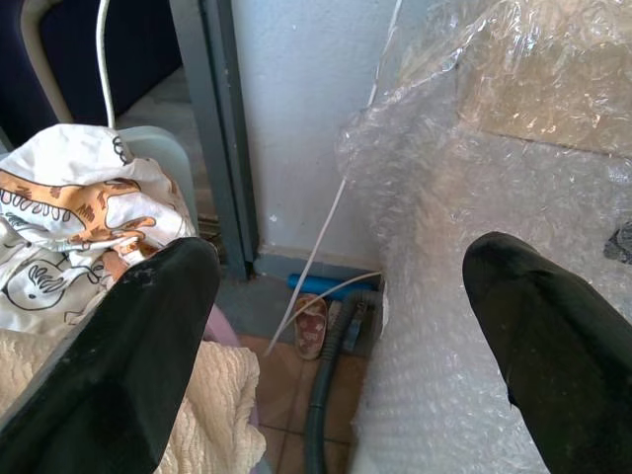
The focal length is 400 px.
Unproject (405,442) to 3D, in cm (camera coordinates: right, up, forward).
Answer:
(5.0, -12.2, 23.6)

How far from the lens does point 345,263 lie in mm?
956

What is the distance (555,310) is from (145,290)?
7.0 centimetres

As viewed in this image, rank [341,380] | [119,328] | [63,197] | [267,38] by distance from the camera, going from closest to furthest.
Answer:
[119,328], [63,197], [267,38], [341,380]

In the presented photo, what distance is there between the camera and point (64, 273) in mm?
317

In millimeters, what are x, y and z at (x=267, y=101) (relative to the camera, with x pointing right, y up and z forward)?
(-98, 251, 754)

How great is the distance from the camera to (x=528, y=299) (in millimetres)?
74

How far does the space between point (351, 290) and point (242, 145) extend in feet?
1.36

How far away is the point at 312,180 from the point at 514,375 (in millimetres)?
782

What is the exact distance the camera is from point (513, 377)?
0.263 ft

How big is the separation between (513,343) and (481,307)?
0.02 m

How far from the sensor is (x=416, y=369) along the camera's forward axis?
0.692 feet

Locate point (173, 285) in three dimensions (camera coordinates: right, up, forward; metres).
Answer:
(-0.027, -0.009, 0.076)

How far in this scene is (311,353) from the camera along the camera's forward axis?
0.91 m

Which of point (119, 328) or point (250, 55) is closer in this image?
point (119, 328)

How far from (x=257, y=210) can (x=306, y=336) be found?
30.8cm

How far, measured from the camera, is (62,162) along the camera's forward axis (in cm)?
31.2

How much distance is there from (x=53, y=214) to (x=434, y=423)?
305mm

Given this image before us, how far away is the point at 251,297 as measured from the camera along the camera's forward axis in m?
1.03

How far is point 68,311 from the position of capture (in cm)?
31.6

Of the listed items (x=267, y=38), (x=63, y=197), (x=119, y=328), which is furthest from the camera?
(x=267, y=38)

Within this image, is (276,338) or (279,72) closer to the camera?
(279,72)

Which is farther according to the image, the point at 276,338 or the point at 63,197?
the point at 276,338
